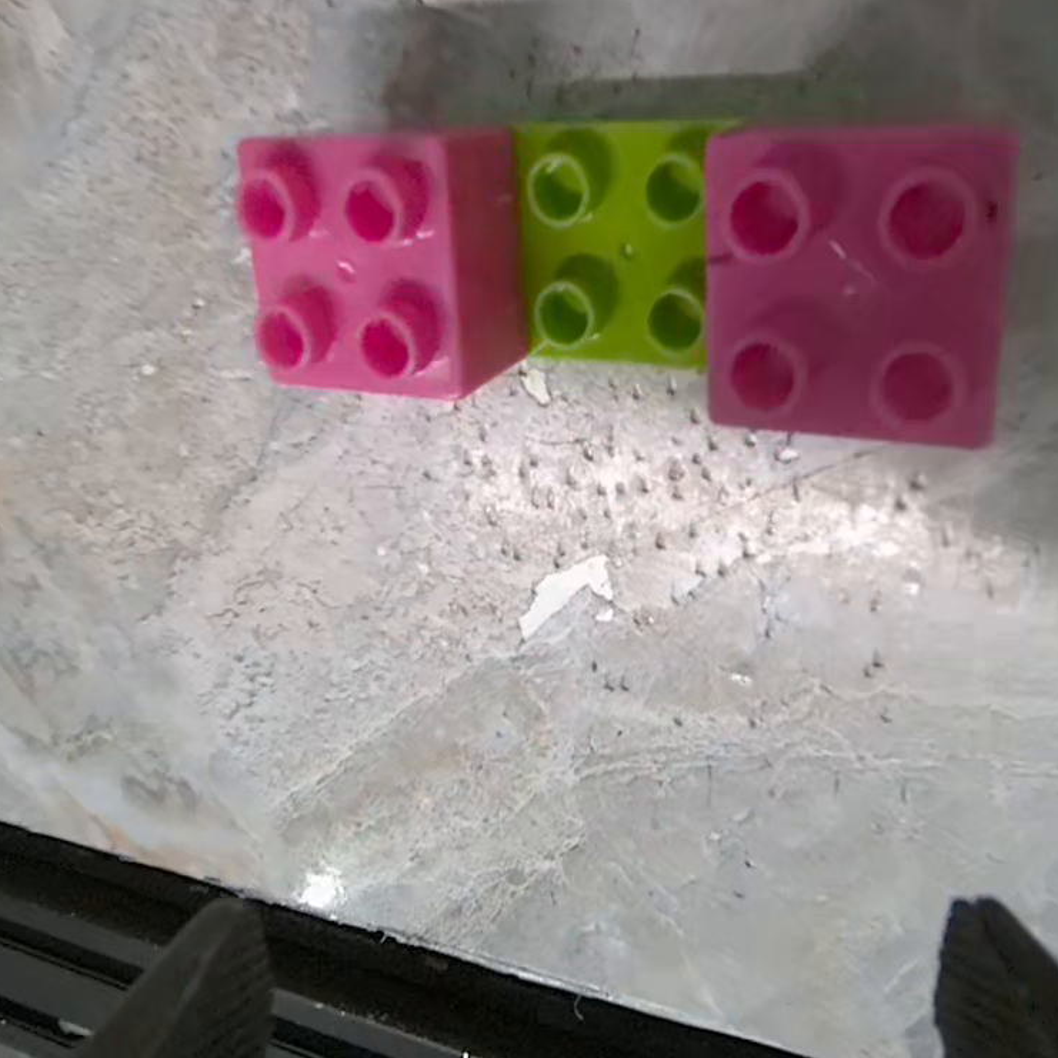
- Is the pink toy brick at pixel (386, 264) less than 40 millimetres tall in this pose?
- yes
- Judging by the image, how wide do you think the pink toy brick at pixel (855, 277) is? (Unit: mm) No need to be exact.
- about 32 millimetres
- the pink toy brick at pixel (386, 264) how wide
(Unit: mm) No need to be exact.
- about 37 millimetres
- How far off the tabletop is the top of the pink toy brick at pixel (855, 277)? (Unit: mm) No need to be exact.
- about 30 millimetres
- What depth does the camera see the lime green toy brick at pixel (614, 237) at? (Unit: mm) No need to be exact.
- about 135 millimetres
